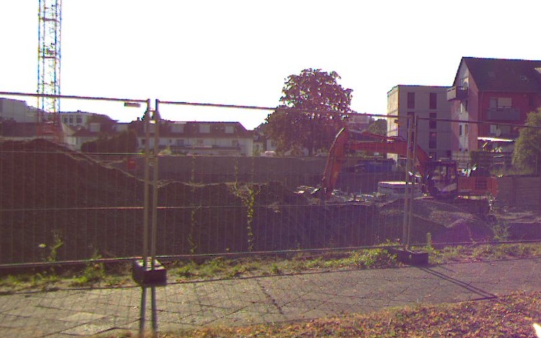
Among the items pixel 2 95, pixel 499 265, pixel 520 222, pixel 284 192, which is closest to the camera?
pixel 2 95

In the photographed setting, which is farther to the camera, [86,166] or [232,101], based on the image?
[86,166]

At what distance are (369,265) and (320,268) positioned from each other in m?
0.64

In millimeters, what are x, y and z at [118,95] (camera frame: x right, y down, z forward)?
(-1635, -791, 7926)

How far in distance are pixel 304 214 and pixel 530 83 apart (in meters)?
57.7

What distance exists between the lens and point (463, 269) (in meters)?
7.96

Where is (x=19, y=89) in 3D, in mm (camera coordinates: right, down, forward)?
(-2540, -808, 7657)

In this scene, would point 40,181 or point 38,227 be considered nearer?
point 38,227

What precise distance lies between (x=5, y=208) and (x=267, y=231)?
608 centimetres

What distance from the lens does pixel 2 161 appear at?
655 inches

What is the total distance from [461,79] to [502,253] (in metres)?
68.9

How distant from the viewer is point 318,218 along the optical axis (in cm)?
2187

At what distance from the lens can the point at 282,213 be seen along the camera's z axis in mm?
20381

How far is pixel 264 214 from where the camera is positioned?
62.3 feet

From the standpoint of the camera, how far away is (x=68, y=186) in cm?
1693

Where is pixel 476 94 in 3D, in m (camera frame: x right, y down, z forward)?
(23.30, -8.17, 71.25)

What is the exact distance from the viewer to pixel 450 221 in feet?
75.6

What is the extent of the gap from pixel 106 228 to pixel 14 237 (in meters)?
1.92

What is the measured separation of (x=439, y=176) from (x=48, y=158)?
2500cm

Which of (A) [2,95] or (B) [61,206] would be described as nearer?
(A) [2,95]

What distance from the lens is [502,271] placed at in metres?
7.73

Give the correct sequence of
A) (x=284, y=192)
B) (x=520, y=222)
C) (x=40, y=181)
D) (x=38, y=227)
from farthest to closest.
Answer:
(x=520, y=222) > (x=284, y=192) > (x=40, y=181) > (x=38, y=227)

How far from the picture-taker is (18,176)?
1647 centimetres
